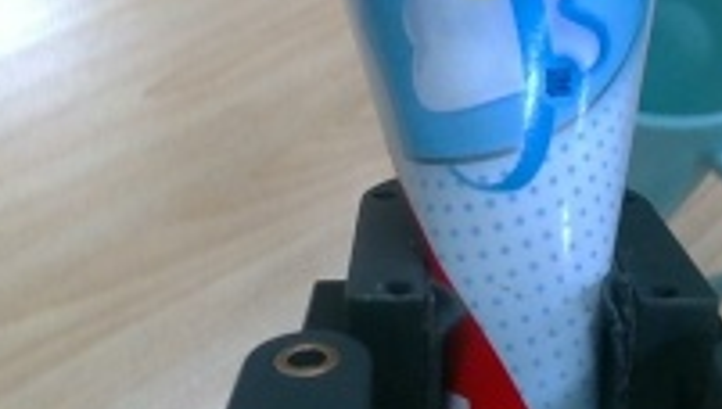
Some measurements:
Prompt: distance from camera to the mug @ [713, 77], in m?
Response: 0.221 m

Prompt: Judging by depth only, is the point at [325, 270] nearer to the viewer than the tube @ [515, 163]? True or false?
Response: False

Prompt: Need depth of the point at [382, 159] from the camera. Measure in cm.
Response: 29.1 cm

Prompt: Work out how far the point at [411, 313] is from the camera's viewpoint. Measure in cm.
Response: 7.9 cm

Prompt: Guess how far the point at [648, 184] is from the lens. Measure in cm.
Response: 19.2 cm

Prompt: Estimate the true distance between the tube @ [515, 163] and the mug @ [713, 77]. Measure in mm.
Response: 170 mm

